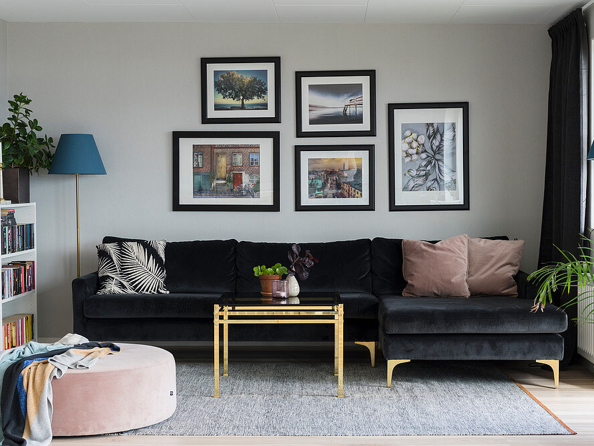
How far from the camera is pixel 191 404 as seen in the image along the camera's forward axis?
3721 mm

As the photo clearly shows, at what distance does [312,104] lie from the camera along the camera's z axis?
5.24 metres

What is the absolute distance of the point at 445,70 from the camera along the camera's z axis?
5228 millimetres

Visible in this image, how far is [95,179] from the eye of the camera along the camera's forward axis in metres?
5.29

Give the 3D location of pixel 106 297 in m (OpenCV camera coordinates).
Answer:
(-1.37, 0.53, 4.52)

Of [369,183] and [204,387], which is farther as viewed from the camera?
[369,183]

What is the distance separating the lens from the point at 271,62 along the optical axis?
522 cm

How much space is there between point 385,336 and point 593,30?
267cm

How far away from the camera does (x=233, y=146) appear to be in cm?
526

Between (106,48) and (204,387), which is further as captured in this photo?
(106,48)

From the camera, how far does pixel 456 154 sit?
17.1 ft

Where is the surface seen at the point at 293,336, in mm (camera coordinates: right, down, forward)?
(-24, 809, 4501)

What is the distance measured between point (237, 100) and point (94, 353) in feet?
8.40

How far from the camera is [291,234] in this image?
17.4ft

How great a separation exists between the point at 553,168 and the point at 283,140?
2151 mm

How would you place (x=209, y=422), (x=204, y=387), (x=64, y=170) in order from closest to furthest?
(x=209, y=422) → (x=204, y=387) → (x=64, y=170)

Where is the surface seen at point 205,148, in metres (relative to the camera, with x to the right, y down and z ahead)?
(-0.76, -0.62, 5.26)

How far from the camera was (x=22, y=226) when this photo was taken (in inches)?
193

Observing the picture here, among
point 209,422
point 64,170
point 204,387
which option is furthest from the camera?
point 64,170

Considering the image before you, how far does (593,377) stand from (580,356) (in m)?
0.41

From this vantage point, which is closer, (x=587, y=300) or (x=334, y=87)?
(x=587, y=300)

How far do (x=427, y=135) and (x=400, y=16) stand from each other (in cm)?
97

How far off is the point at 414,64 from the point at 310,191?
1346mm
